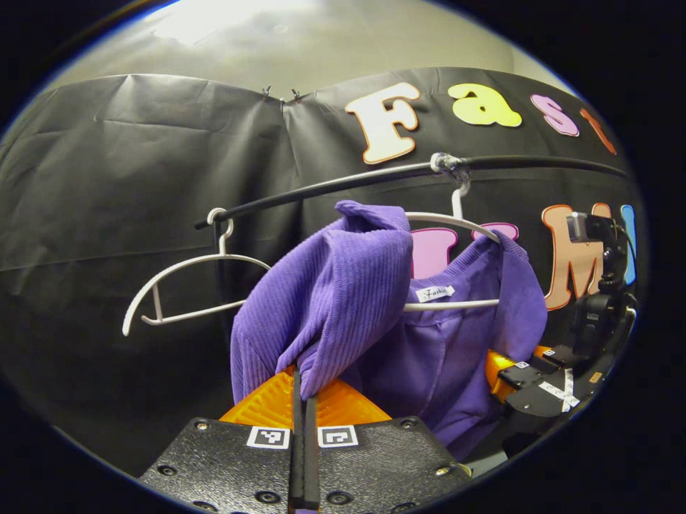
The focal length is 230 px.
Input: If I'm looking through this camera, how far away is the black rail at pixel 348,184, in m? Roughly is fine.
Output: About 0.26 m
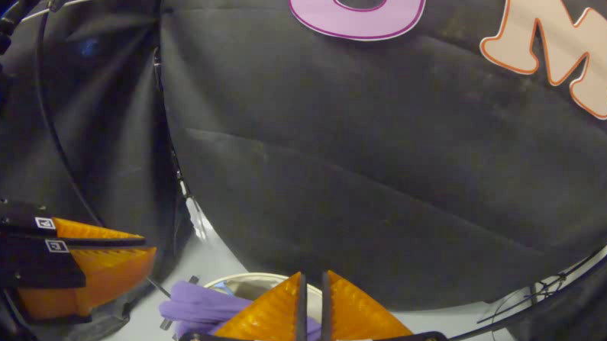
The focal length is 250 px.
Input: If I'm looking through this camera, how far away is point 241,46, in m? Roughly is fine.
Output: About 0.45 m
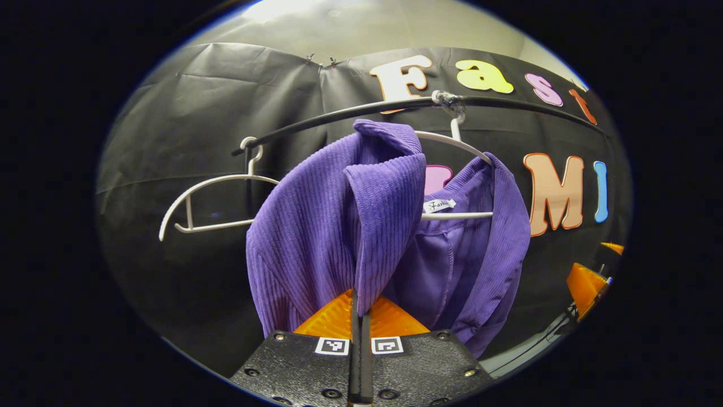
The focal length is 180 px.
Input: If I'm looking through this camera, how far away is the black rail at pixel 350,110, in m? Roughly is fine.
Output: About 0.22 m
